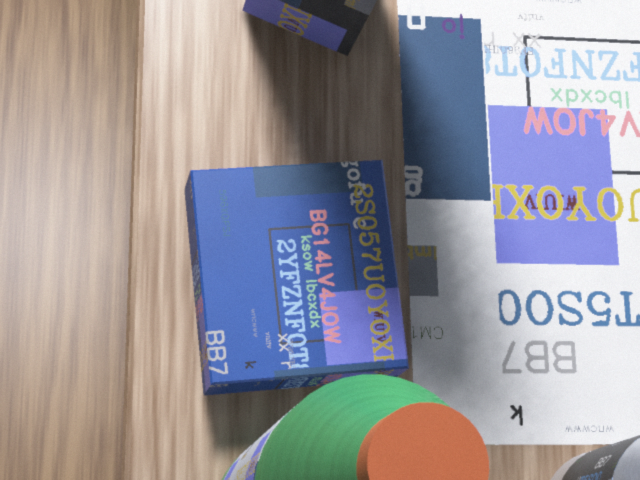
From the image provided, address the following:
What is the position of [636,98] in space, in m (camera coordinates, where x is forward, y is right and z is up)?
(0.604, 0.130, 0.058)

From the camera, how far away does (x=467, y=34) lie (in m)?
0.598

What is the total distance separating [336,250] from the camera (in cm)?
53.8

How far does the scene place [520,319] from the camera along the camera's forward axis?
0.571 metres

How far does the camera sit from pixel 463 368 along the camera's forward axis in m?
0.562

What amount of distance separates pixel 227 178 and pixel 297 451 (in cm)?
16.7

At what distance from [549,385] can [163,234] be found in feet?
0.522

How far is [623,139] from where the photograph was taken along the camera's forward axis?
59.9 centimetres

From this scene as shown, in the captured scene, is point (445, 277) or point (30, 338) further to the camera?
point (30, 338)

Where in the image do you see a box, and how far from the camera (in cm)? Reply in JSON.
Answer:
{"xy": [293, 275], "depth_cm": 53.2}

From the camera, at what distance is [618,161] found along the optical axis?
1.954 feet

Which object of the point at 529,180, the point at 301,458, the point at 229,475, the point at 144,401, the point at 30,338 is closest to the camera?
the point at 301,458

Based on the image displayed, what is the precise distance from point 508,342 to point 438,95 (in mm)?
103

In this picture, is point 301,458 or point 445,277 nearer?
point 301,458

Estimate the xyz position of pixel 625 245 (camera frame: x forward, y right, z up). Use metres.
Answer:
(0.587, 0.122, -0.002)

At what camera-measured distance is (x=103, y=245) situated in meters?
1.286

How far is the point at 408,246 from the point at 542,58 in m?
0.100

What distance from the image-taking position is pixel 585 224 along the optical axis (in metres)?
0.586
